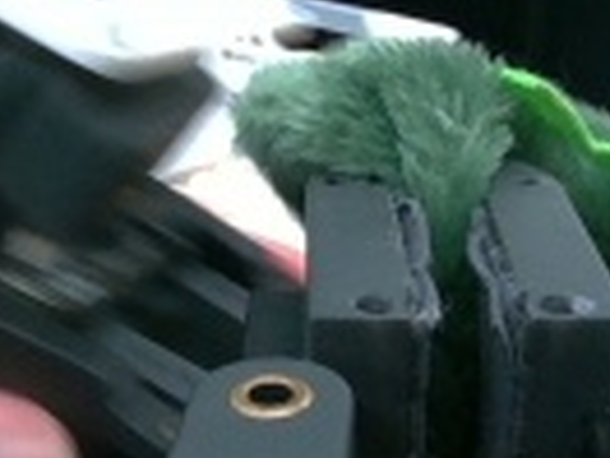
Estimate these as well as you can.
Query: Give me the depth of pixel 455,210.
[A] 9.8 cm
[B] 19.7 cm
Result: [A]
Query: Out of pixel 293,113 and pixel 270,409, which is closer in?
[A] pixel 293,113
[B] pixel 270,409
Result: [B]
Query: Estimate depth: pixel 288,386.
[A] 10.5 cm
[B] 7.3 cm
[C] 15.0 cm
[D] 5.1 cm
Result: [B]
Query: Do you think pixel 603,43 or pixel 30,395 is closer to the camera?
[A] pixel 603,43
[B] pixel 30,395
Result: [B]
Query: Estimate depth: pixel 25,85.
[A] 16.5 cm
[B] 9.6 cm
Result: [A]
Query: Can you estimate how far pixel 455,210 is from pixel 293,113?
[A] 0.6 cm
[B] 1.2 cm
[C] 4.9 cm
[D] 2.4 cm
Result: [D]
